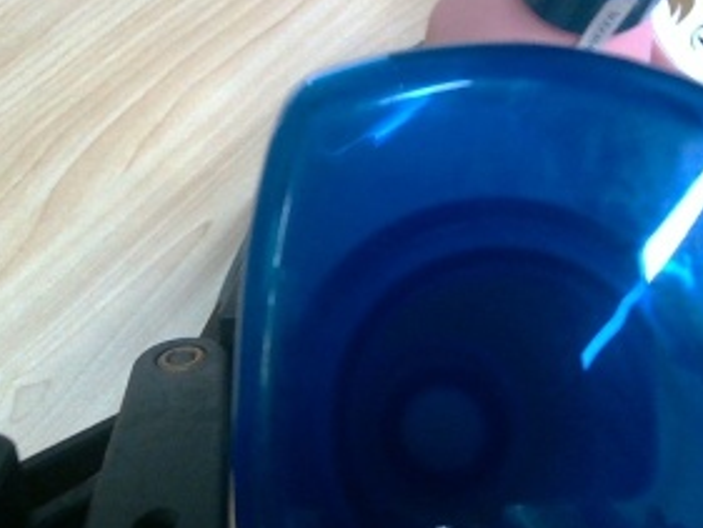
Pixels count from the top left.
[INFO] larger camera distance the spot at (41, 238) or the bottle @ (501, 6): the spot at (41, 238)
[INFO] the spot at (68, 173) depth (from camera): 25cm
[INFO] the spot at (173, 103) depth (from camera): 25cm
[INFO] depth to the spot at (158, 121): 25cm
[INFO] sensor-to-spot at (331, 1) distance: 27cm
